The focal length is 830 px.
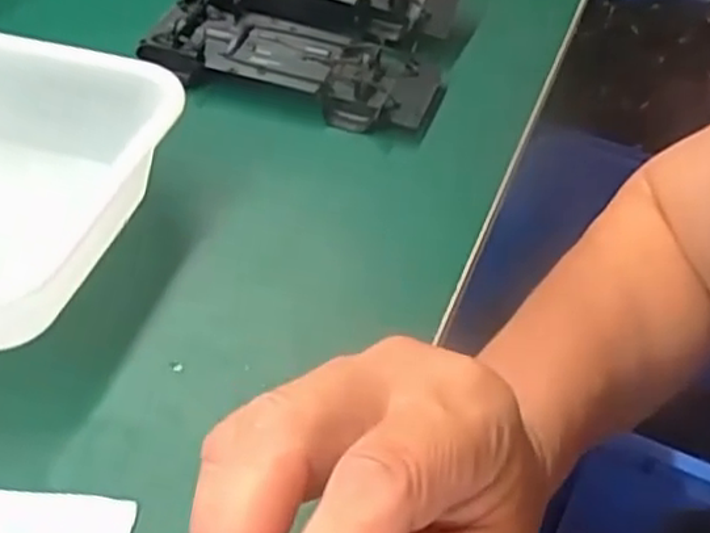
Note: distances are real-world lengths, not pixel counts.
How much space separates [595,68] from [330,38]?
91.9 cm

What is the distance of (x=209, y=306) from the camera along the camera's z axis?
1.372ft

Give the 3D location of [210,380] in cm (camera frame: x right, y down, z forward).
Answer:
(-6.7, 5.1, 39.0)

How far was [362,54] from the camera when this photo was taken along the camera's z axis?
524 millimetres

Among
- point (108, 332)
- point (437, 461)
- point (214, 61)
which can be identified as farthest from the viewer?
point (214, 61)

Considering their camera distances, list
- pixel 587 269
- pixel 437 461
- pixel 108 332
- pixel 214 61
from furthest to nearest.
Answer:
1. pixel 214 61
2. pixel 108 332
3. pixel 587 269
4. pixel 437 461

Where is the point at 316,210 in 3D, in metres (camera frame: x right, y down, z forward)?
(-0.022, -0.034, 0.481)

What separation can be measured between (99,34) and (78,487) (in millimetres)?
680

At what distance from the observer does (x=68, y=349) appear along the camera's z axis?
38.5 centimetres

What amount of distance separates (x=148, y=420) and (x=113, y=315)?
0.06 metres

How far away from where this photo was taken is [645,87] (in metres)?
1.31

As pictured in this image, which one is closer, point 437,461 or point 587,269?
point 437,461

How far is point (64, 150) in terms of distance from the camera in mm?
486

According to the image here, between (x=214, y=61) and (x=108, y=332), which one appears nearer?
(x=108, y=332)

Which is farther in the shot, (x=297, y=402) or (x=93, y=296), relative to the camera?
(x=93, y=296)

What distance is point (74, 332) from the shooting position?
0.39 m

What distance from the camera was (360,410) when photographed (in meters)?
0.20

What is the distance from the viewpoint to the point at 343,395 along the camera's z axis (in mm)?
195

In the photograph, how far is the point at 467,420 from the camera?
198mm

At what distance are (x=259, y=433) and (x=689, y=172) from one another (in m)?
0.25

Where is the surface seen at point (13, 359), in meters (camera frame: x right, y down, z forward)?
(-0.154, 0.040, 0.382)

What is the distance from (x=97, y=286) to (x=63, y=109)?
0.413ft

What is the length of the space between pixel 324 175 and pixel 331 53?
0.323 ft
